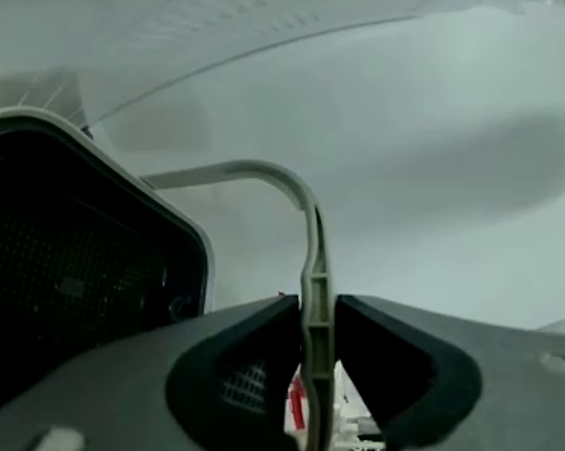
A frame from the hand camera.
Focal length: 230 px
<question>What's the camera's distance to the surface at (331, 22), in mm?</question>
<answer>172 millimetres</answer>
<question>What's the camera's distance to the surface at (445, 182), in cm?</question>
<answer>29.9 centimetres</answer>
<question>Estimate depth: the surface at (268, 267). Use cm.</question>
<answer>53.5 centimetres</answer>
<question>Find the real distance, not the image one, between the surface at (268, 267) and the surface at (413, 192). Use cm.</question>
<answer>34.8 centimetres</answer>
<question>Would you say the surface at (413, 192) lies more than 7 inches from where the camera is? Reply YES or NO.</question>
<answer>YES</answer>
